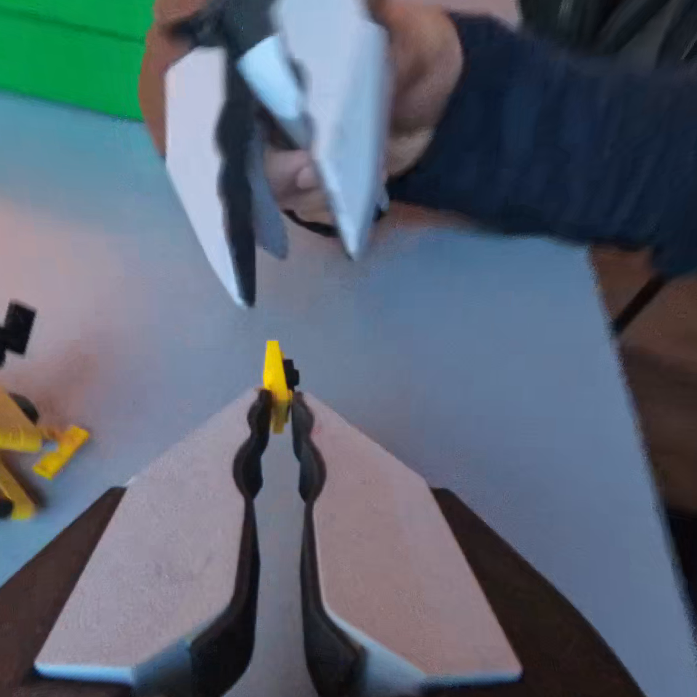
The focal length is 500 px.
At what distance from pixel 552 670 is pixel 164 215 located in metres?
0.30

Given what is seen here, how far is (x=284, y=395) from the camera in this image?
0.14 meters

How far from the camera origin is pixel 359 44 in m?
0.15

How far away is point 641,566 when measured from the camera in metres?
0.21

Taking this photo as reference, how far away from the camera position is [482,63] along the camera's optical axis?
0.945 feet

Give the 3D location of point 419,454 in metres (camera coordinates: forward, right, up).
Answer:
(0.222, 0.030, -0.050)

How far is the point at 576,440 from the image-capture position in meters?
0.25

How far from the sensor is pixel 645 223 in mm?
359

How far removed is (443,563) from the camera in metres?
0.08

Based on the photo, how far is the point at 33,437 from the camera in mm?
147

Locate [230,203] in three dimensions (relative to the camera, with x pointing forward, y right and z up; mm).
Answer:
(155, -37, 40)

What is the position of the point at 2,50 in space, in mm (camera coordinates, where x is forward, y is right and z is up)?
(349, -236, 194)

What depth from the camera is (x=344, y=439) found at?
4.26 inches
